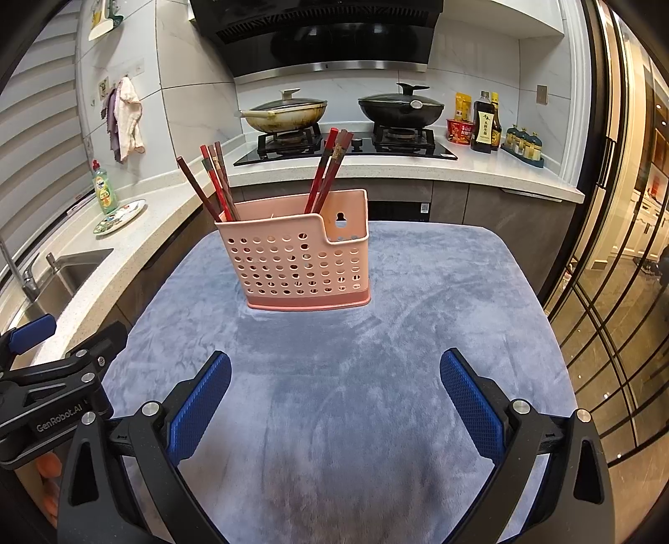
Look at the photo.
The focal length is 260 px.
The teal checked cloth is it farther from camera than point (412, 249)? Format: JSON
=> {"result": null}
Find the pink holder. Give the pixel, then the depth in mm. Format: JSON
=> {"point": [299, 260], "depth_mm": 309}
